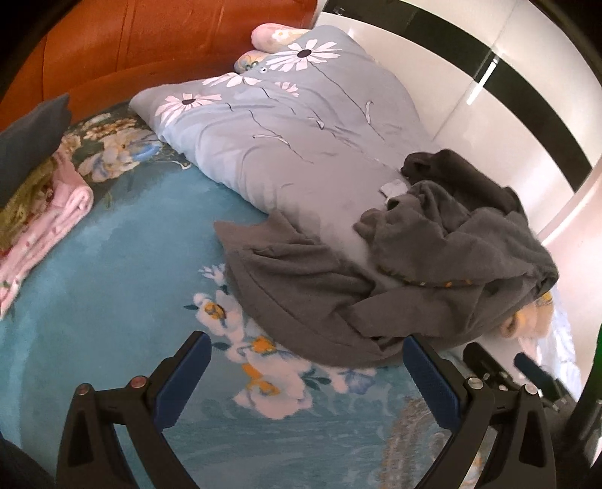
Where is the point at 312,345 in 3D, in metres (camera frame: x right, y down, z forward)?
(0.009, 0.095, 0.241)

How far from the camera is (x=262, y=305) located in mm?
247

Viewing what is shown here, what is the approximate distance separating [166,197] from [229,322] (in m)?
0.221

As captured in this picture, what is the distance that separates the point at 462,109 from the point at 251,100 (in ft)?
4.388

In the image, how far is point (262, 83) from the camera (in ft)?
1.675

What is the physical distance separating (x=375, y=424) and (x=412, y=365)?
0.186 m

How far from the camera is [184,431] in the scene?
151 mm

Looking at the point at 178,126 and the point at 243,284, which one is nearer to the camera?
the point at 243,284

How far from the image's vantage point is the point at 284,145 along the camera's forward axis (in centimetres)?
39.0

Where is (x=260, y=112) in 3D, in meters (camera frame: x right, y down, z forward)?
(-0.095, -0.319, 0.420)

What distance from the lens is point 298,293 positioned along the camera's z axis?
0.270m

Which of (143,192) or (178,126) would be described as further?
(178,126)

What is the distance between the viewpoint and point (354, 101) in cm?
60.0

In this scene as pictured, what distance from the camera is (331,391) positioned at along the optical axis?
0.731 ft

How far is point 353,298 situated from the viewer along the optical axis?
0.282 metres

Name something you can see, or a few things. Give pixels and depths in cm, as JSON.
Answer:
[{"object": "blue floral bedspread", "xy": [113, 293], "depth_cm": 19.9}, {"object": "grey daisy-print duvet", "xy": [286, 124], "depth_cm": 44.2}, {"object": "crumpled dark grey fleece garment", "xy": [418, 308], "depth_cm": 24.6}]

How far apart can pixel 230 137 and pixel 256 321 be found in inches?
11.62
